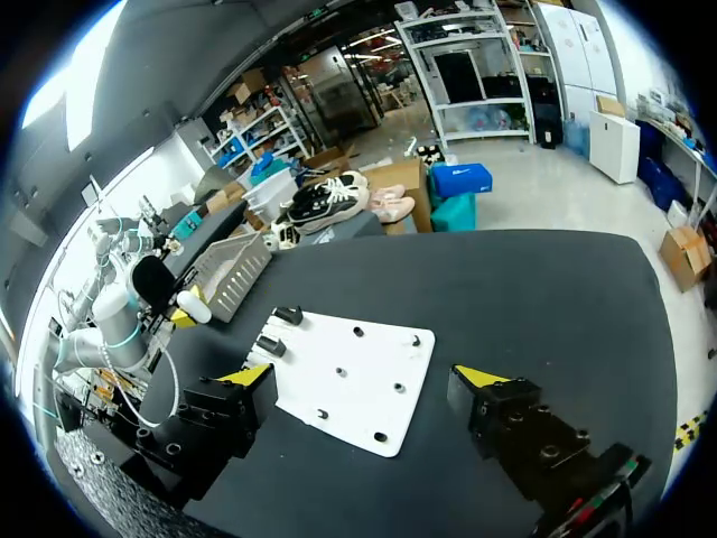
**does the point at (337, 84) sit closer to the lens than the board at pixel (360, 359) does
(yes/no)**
no

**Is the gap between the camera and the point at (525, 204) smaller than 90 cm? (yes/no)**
no

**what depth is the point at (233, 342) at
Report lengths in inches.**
16.9 in

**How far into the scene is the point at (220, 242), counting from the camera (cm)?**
68.0 cm

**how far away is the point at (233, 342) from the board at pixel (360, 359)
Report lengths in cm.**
30.2 cm

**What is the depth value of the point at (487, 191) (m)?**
1.143 m

